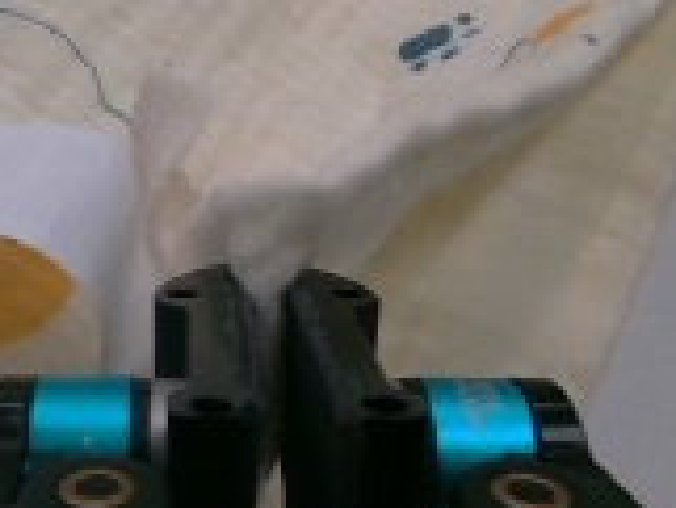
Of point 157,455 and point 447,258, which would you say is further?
point 447,258

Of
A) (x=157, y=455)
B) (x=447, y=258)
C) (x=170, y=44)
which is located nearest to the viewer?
(x=157, y=455)

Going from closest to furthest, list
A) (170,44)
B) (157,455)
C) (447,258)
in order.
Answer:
(157,455), (447,258), (170,44)

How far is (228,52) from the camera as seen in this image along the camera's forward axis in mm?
178

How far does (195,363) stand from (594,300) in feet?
0.295

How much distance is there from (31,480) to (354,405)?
28 mm

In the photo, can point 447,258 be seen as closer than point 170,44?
Yes

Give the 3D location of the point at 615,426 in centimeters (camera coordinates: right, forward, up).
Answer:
(4.0, 14.4, -2.6)

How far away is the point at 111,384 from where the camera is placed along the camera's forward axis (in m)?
0.084

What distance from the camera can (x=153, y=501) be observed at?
6.7cm

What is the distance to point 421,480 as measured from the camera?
81mm

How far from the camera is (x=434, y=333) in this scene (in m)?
0.139

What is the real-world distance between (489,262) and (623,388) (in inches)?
1.09

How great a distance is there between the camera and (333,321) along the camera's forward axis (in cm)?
9.5

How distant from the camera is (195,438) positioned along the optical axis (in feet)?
0.251

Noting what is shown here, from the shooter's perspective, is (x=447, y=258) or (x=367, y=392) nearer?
(x=367, y=392)

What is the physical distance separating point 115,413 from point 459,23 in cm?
13.0

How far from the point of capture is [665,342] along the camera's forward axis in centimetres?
15.5

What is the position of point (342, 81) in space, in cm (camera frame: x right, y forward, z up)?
(0.0, 17.6, 3.2)

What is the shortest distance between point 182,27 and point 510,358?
0.296 feet

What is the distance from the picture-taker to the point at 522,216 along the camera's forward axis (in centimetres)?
16.2

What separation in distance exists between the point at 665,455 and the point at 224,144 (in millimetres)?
85

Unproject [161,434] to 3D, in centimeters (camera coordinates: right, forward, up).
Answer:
(-1.6, 8.0, -1.6)
